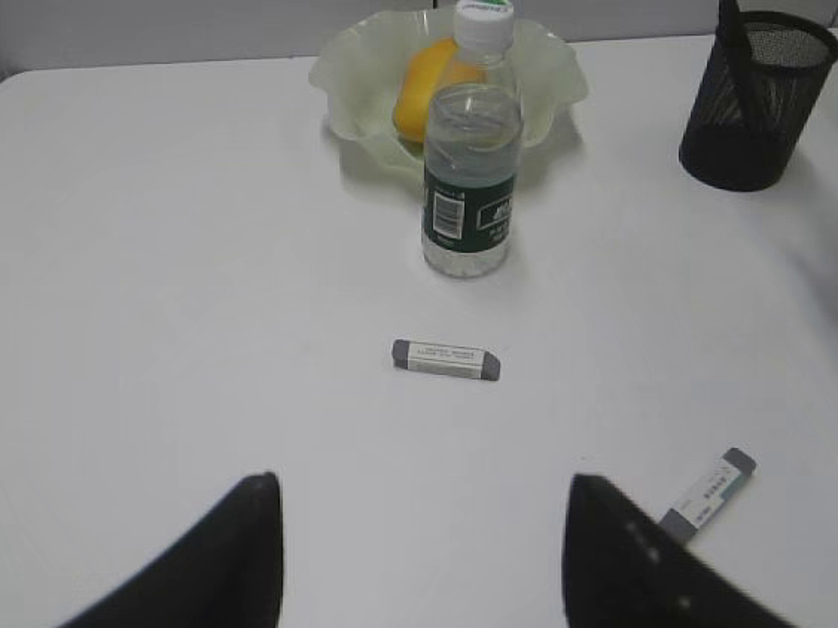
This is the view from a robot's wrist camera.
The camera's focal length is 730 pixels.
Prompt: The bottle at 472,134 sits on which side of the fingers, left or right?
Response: Going by the photo, right.

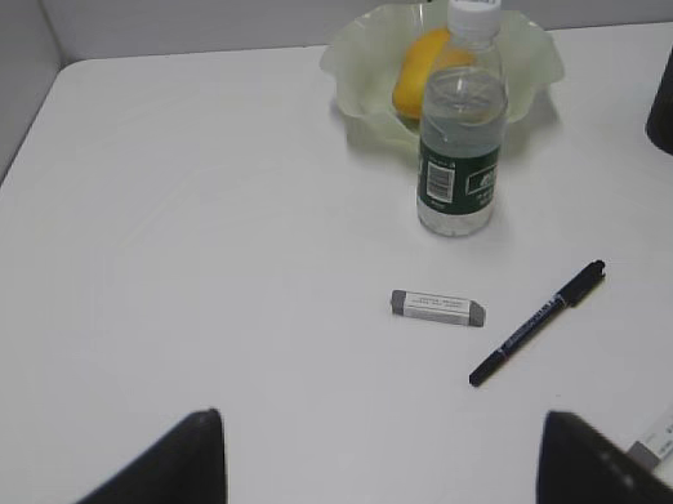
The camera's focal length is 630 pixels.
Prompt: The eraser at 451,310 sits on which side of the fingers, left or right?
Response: Going by the photo, right.

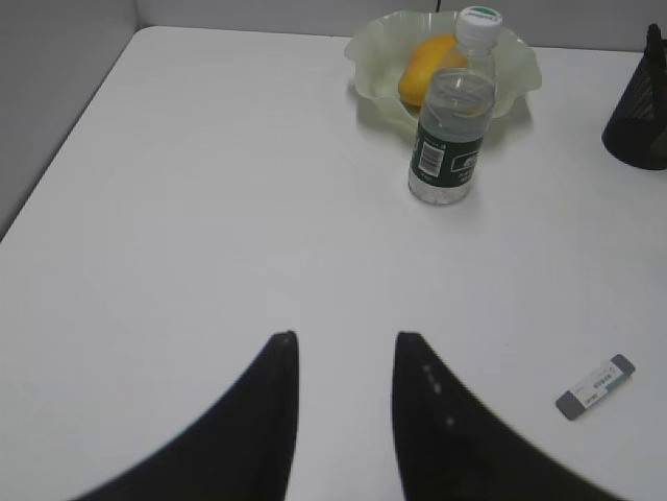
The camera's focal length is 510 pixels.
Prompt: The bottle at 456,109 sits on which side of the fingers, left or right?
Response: Going by the photo, right.

